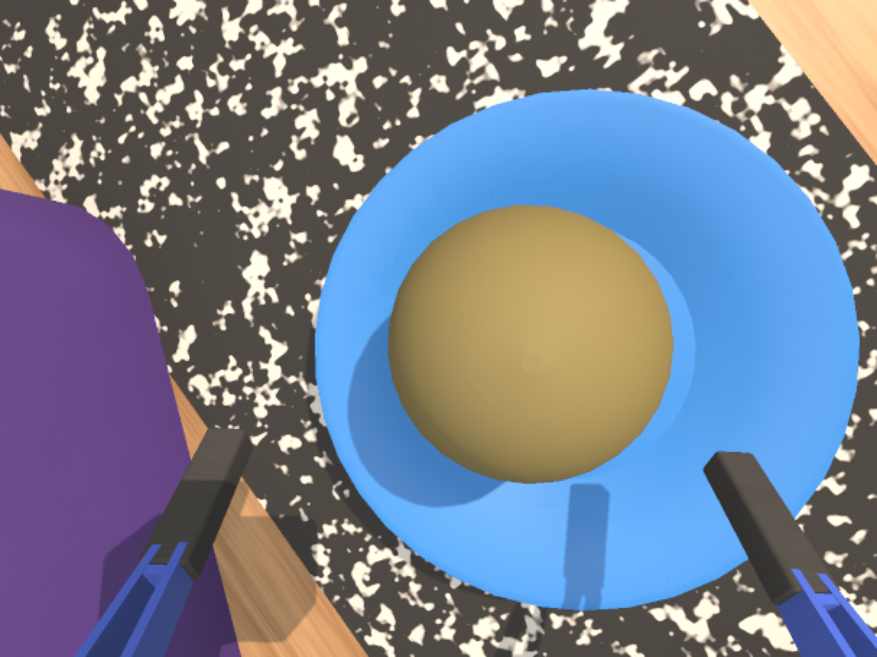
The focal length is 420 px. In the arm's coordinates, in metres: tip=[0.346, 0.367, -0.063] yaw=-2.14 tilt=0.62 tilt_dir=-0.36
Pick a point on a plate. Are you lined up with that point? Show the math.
Plate: at (730, 357)
Going straight down, the gripper lands at: (484, 411)
Offset right in the picture ≈ 0.074 m
Offset up in the picture ≈ 0.020 m
Picture right, in the arm's axes = (cos(yaw), sin(yaw)) = (cos(-2.14), sin(-2.14)) = (-0.539, -0.842)
Picture up, in the arm's axes = (-sin(yaw), cos(yaw)) = (0.842, -0.539)
Move = offset right × picture right + offset up × picture up = 0.074 × (-0.539, -0.842) + 0.020 × (0.842, -0.539) = (-0.023, -0.073) m
New position = tip + move = (0.346, 0.367) + (-0.023, -0.073) = (0.323, 0.294) m
Length of the move = √((-0.023)² + (-0.073)²) = 0.077 m
Lined up (within 0.02 m)? 0.077 ≥ 0.02, so no
